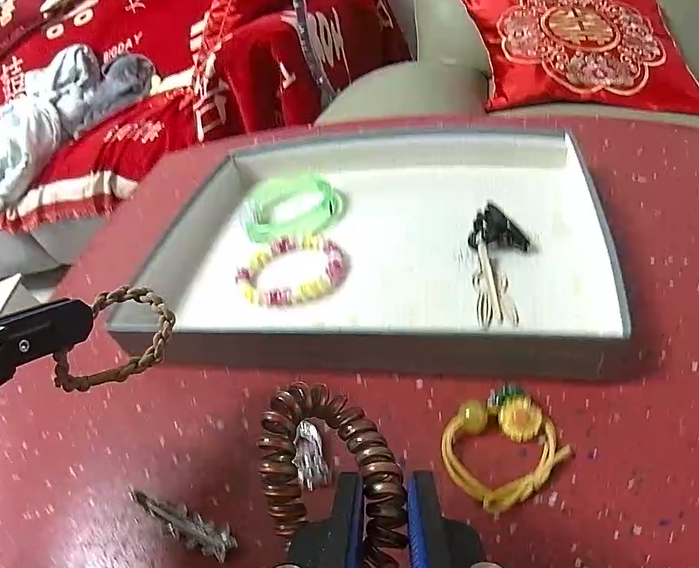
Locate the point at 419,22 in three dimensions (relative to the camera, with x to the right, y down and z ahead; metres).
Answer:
(0.152, -0.641, 0.980)

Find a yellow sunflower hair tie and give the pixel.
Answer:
(503, 451)

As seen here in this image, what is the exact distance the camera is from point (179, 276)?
0.330 m

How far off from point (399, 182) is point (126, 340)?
0.232 meters

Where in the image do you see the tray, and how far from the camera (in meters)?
(393,347), 0.212 meters

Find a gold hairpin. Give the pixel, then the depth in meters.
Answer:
[495, 298], 0.247 meters

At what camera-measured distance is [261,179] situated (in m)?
0.414

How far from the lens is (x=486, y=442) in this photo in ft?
0.628

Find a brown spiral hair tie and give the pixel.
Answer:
(281, 459)

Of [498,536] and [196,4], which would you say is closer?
[498,536]

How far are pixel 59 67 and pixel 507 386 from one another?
5.856 feet

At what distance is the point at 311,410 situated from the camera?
135 millimetres

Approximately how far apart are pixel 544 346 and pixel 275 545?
14.8cm

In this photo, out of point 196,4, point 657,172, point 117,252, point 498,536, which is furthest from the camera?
point 196,4

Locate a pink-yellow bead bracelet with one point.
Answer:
(291,272)

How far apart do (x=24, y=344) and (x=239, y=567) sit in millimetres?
133

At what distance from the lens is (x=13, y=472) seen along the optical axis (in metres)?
0.242

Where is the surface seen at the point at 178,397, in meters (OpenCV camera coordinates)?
(-0.101, 0.063, 0.253)

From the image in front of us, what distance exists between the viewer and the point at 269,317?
0.278 m

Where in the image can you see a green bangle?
[291, 204]

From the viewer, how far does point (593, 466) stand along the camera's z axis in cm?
17.0

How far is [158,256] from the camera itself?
315mm

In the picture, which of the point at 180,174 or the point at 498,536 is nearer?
the point at 498,536
